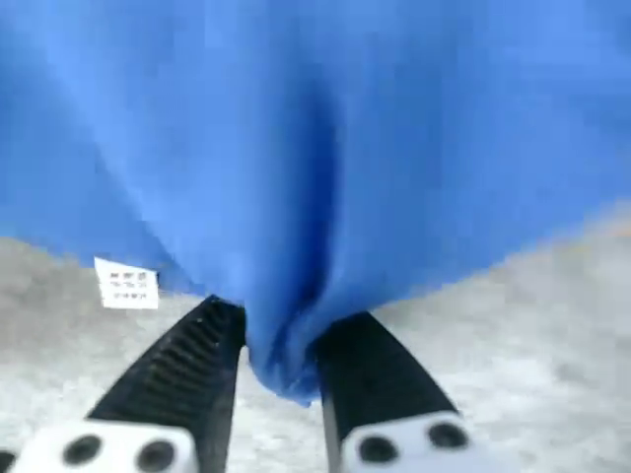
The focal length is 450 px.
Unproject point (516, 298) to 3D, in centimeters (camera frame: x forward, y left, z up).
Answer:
(12.1, -5.5, -1.8)

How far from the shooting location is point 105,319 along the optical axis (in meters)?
0.15

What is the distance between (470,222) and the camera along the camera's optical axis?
4.08 inches

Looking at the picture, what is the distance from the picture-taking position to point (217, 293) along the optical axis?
0.12 meters

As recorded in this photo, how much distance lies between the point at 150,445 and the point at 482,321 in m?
0.09

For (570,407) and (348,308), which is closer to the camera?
(348,308)

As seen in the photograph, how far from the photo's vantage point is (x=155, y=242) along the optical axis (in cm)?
11.9

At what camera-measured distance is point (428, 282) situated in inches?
4.62

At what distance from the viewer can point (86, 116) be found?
0.324ft

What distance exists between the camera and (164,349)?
98mm

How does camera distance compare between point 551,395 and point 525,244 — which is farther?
point 551,395

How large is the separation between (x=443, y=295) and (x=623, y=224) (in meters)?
0.04

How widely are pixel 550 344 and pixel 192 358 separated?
0.334 feet

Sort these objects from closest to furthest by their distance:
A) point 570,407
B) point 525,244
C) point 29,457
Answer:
1. point 29,457
2. point 525,244
3. point 570,407

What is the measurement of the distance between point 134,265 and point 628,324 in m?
0.14

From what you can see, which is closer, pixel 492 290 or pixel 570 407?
pixel 492 290

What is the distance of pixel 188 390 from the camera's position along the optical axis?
0.09 metres

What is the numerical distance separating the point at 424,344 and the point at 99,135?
106 mm

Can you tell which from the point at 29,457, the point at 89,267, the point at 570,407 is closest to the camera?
the point at 29,457

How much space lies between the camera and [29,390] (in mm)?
180

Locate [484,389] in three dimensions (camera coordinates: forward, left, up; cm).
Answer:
(14.9, -5.8, -5.3)

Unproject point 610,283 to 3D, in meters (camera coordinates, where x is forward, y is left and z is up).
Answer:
(0.114, -0.077, -0.013)
